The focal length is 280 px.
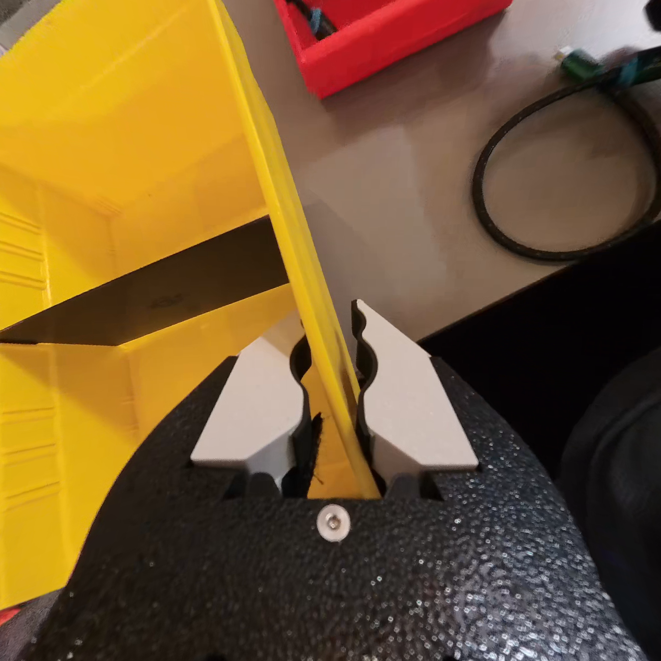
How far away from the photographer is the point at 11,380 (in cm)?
16.9

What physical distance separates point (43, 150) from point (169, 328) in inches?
6.17

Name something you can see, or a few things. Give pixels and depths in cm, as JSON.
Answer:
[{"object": "grey table", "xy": [375, 161], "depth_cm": 26.0}, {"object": "black divider", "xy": [150, 296], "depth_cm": 17.2}, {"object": "yellow bin", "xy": [275, 221], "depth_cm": 9.8}]

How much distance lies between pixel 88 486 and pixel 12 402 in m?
0.071

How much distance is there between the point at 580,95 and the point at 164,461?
1.189 feet

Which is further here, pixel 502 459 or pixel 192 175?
pixel 192 175

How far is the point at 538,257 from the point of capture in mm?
209

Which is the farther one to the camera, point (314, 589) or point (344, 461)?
point (344, 461)

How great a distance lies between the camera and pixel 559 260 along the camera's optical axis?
20.6cm

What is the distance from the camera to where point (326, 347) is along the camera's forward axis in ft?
0.313

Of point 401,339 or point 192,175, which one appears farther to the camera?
point 192,175

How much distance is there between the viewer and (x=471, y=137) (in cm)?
24.1

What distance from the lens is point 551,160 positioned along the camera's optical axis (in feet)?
0.729

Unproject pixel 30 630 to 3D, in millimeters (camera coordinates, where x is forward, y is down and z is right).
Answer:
(1055, 1140, -1140)

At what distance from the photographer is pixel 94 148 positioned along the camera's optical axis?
0.708ft

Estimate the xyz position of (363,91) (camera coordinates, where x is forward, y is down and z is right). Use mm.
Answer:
(274, -236, 32)

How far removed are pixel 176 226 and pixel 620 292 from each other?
1.387 ft

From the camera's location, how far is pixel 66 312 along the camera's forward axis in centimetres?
16.4
